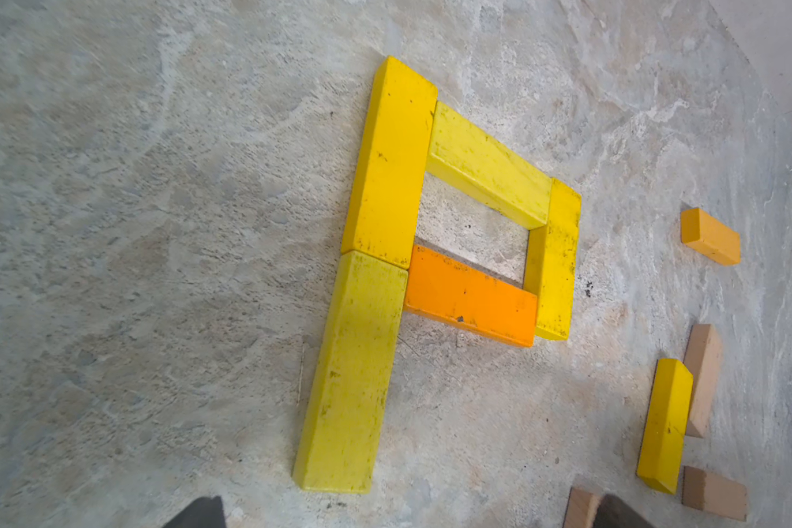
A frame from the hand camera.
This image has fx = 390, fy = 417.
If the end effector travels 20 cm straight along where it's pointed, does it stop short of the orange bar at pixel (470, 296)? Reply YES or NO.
NO
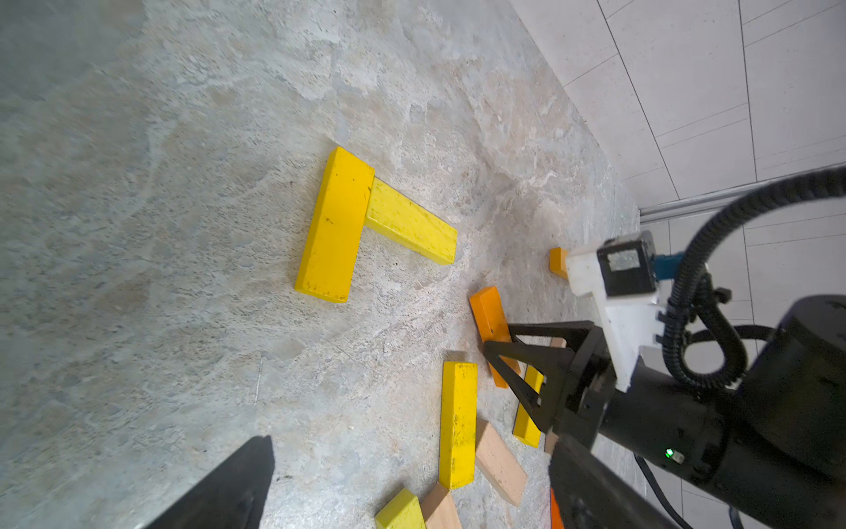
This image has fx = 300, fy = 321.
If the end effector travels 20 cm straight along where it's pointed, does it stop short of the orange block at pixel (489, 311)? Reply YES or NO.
NO
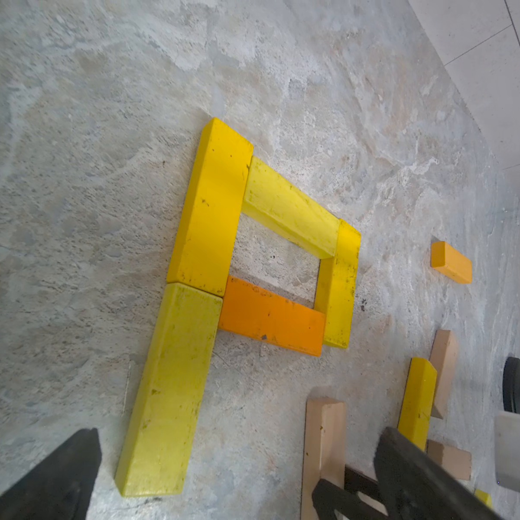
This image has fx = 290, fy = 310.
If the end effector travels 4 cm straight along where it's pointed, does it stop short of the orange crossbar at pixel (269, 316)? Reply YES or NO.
YES
